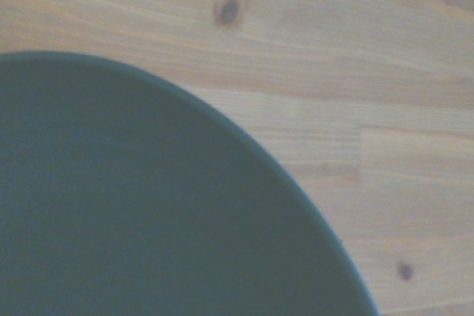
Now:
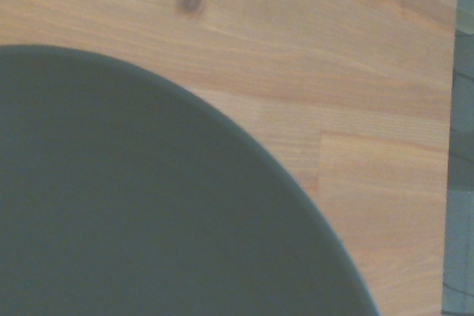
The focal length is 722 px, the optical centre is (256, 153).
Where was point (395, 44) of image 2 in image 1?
[440, 41]
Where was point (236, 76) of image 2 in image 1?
[273, 78]
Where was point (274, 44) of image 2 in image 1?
[311, 48]
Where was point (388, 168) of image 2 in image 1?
[435, 159]
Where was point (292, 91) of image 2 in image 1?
[331, 90]
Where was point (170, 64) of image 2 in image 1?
[209, 70]
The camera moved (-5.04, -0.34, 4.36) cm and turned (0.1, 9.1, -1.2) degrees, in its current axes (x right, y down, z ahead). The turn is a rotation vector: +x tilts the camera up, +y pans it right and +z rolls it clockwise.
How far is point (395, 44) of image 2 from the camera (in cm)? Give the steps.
Match in image 1: (440, 41)
Lens distortion: small
With the camera's turn undone = (440, 41) rotated by (-0.1, -9.1, 1.2) degrees = (324, 48)
Disparity in x = 324 - 395 = -71 px
Pixels from centre = 324 - 256 = 68 px
Depth = (focal length * move right - pixels from centre * move ahead) / disparity = (722 * (-5.04) - 68 * 4.36) / (-71) = (-3638.88 - 296.48) / (-71) = -3935.36 / (-71) = 55.4 cm
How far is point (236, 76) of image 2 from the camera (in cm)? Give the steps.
Match in image 1: (273, 78)
Lens distortion: small
With the camera's turn undone = (273, 78) rotated by (-0.1, -9.1, 1.2) degrees = (159, 78)
Disparity in x = 159 - 236 = -77 px
Pixels from centre = 159 - 256 = -97 px
Depth = (focal length * move right - pixels from centre * move ahead) / disparity = (722 * (-5.04) - (-97) * 4.36) / (-77) = (-3638.88 - (-422.92)) / (-77) = -3215.96 / (-77) = 41.8 cm
